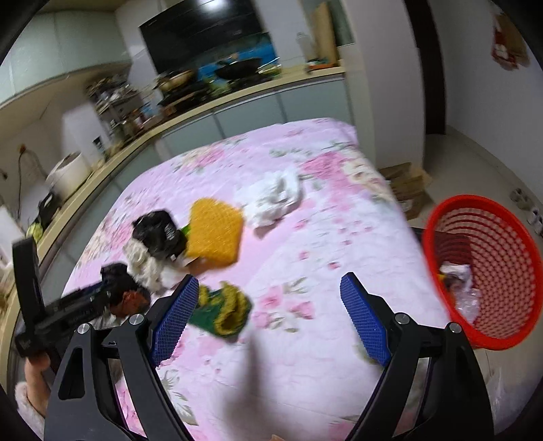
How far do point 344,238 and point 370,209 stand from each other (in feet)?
0.16

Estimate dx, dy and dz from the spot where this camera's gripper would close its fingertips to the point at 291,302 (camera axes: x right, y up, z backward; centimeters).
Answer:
(1.6, -2.8, -3.1)

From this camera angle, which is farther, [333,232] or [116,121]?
[116,121]

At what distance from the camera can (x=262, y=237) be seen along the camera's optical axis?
9.04 inches

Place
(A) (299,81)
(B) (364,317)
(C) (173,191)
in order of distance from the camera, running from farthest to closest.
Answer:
(A) (299,81) → (C) (173,191) → (B) (364,317)

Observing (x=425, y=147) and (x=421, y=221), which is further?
(x=425, y=147)

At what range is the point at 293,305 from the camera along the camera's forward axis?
15.8 centimetres

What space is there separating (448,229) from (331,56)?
42.84 inches

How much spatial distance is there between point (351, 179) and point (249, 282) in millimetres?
178

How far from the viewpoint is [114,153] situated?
1034 millimetres

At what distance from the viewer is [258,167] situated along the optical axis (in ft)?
1.15

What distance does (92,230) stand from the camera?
59.5cm

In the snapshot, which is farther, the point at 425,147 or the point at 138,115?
the point at 425,147

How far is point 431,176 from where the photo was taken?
1.12 m

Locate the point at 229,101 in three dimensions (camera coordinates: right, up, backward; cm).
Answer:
(-21.5, 64.8, -96.4)

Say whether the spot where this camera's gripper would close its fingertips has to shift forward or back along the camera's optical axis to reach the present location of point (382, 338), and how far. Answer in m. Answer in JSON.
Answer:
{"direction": "back", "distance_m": 0.065}

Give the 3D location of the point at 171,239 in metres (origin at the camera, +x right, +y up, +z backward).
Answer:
(-0.099, -0.017, -0.195)

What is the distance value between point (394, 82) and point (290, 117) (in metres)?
0.58

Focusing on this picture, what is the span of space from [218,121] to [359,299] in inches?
45.49

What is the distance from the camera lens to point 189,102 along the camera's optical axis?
3.627 ft

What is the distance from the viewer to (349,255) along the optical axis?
0.571 ft

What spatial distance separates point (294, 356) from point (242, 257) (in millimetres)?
118

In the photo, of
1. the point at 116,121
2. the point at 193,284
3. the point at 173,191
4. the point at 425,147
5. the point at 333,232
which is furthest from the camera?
the point at 425,147

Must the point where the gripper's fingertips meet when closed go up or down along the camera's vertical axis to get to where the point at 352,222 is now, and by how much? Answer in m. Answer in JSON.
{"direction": "up", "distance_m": 0.037}

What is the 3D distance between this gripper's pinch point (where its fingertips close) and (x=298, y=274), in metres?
0.05

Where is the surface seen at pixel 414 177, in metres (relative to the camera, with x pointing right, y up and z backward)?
(0.712, 0.224, -0.834)

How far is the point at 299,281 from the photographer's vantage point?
0.17 metres
